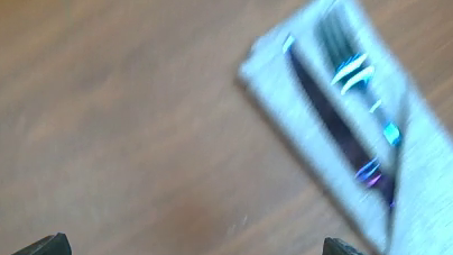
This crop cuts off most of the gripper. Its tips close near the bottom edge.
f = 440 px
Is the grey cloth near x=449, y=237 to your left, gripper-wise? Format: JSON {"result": false}
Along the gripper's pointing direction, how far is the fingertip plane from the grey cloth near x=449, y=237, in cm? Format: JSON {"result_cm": 8}
